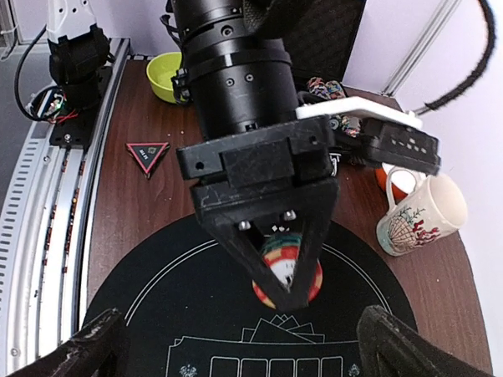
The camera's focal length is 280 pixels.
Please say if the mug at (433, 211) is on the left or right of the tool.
right

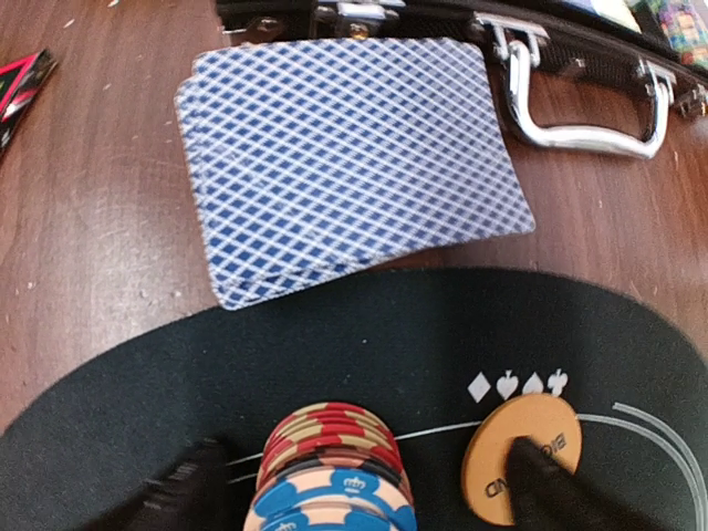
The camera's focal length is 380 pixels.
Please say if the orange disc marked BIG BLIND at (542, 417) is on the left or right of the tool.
right

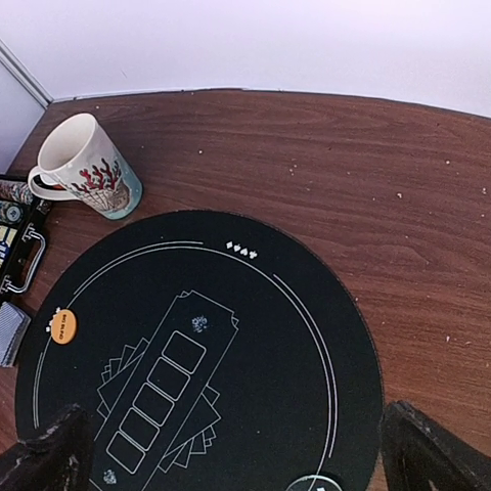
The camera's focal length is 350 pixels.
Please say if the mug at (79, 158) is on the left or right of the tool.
left

